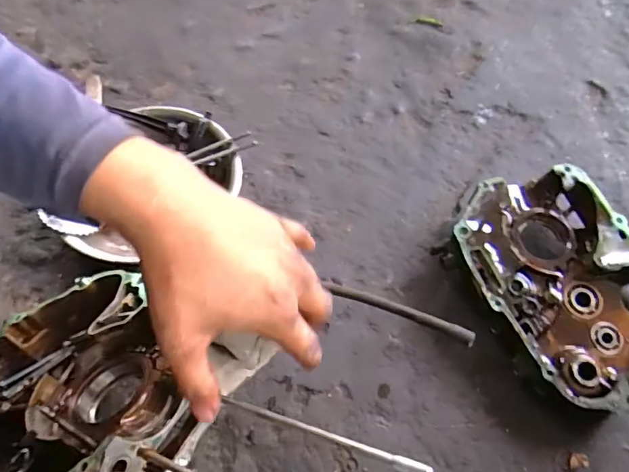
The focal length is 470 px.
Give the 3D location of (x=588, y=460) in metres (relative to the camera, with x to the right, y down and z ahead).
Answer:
(0.248, 0.203, 0.407)

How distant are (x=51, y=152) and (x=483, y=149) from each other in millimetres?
504

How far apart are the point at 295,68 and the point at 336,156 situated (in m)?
0.162

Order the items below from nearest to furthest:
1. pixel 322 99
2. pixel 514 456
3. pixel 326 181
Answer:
1. pixel 514 456
2. pixel 326 181
3. pixel 322 99

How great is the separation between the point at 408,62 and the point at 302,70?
0.152m

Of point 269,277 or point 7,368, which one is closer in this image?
point 269,277

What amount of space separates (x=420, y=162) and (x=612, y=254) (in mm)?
240

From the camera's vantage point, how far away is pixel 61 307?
463 millimetres

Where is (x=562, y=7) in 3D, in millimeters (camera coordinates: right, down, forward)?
(386, -354, 722)

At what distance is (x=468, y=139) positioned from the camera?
605 mm

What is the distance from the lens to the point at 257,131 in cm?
62.4

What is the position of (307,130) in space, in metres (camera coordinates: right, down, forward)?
(-0.008, -0.139, 0.623)

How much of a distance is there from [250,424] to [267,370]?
0.052 metres

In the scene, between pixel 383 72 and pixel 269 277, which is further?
pixel 383 72

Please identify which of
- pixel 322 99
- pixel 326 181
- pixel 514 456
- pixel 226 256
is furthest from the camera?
pixel 322 99

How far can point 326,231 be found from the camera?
546 millimetres

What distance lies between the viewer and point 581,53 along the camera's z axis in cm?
65.7

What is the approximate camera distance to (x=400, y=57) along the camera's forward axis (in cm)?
67.8

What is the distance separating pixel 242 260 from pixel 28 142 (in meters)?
0.116

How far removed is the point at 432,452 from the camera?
0.423m

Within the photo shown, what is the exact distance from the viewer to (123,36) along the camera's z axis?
72.3 cm

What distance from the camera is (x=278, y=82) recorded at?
26.18 inches

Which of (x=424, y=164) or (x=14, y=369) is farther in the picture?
(x=424, y=164)
